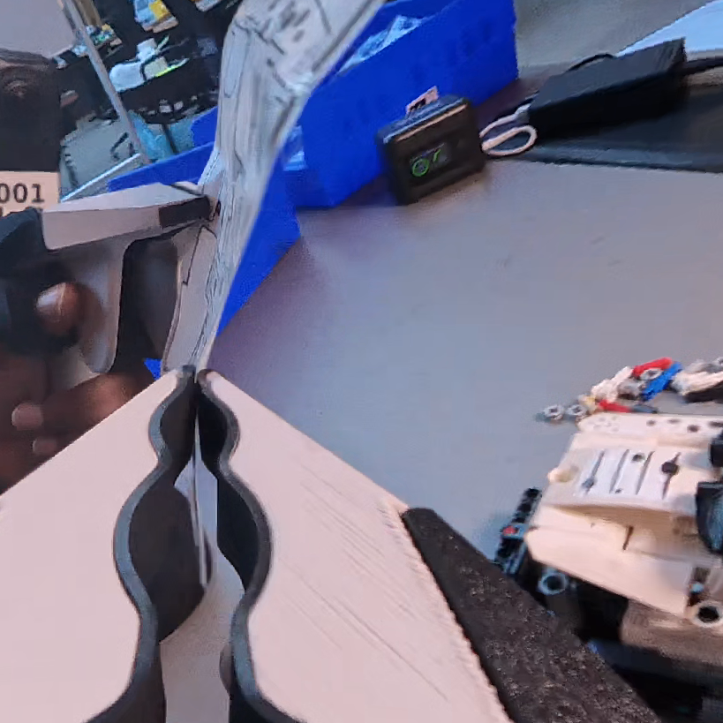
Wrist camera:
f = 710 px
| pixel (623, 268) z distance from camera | 18 in |
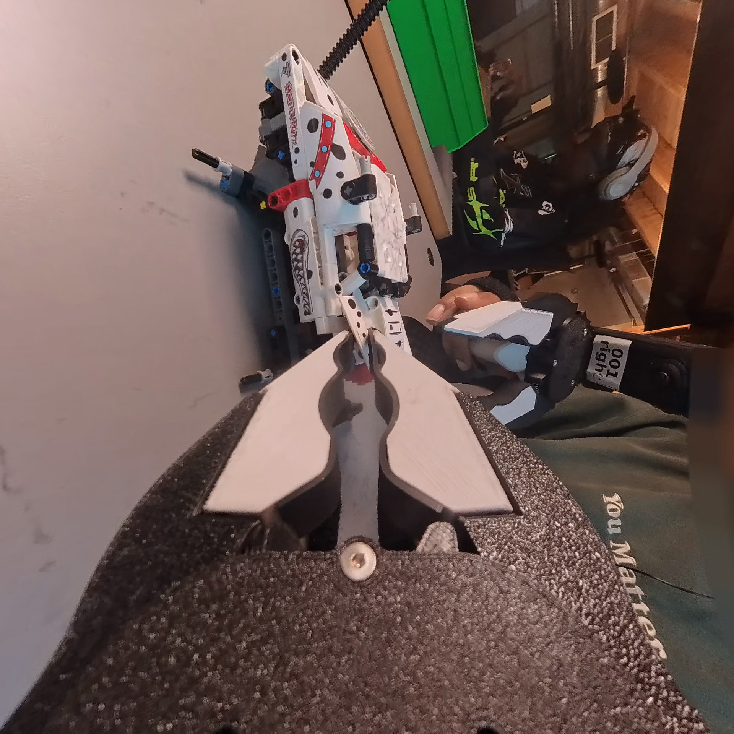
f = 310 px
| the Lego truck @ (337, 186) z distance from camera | 5 in |
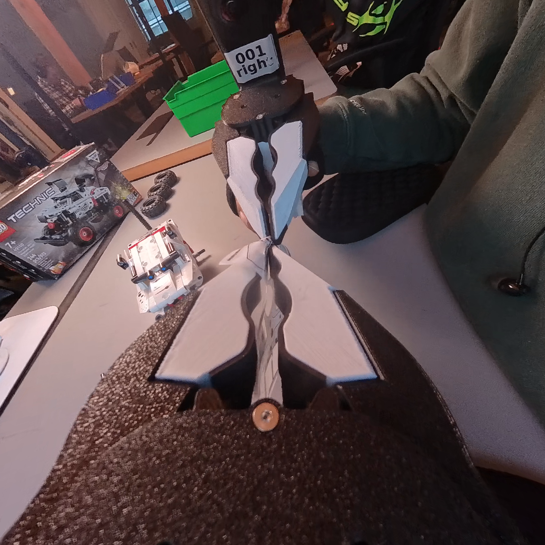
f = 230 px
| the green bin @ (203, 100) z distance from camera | 23 in |
